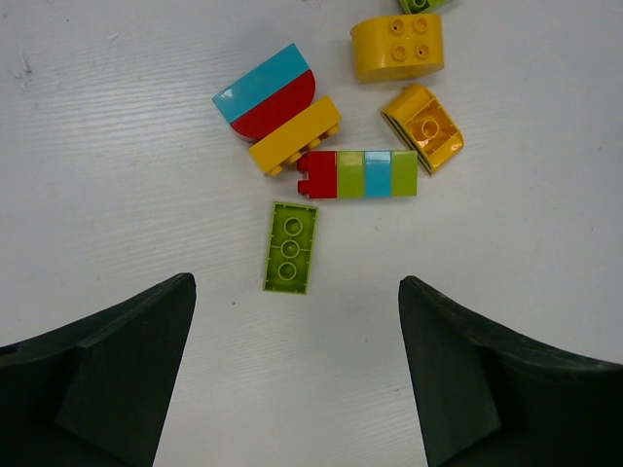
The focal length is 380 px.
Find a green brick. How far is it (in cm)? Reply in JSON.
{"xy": [290, 243], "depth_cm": 27.1}
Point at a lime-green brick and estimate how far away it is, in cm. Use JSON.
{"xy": [351, 179], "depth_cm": 25.5}
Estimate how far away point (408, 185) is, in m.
0.26
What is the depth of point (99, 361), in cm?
8.3
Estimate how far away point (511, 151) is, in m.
0.30
